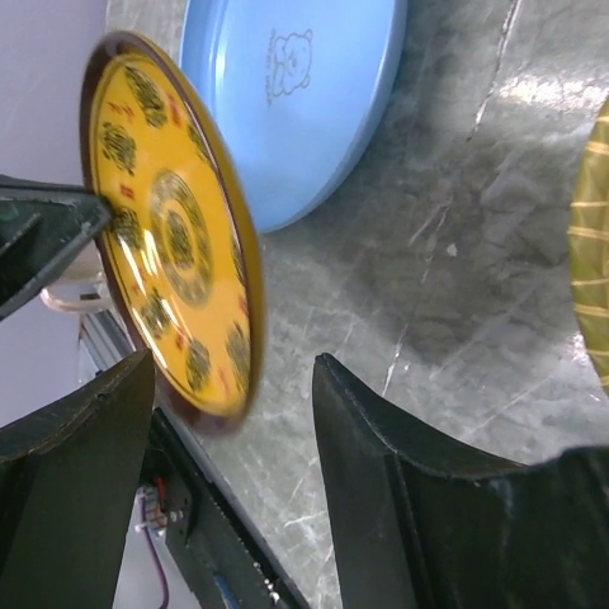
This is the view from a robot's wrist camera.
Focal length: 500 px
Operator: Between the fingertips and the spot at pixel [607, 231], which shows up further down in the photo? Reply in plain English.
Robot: The fingertips are further down in the photo.
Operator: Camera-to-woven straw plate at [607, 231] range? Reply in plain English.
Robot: Somewhere near 13.6 cm.
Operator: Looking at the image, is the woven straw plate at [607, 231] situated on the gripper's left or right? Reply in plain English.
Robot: Right, judging by the image.
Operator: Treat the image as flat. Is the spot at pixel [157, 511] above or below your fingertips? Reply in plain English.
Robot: In the image, the spot at pixel [157, 511] is below the fingertips.
